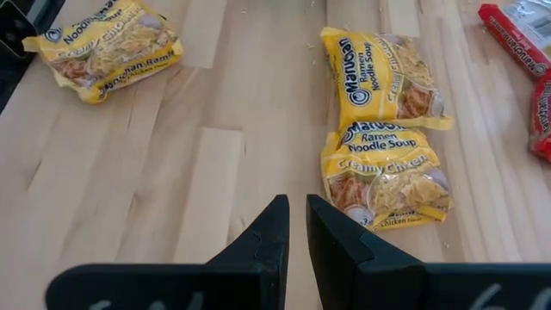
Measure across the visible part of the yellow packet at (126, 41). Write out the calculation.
True size ≈ 12.2 cm
Endpoints: (54, 74), (167, 23)
Apparent size = sqrt((167 - 54)^2 + (74 - 23)^2) = 124 px
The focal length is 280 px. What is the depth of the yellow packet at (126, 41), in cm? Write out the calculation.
Depth = focal length * true size / apparent size = 280 * 12.2 / 124 = 27.5 cm
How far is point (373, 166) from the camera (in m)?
0.257
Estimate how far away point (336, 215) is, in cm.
8.6
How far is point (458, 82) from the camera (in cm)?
36.4
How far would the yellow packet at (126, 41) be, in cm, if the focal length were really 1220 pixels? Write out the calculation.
Depth = focal length * true size / apparent size = 1220 * 12.2 / 124 = 120.0 cm
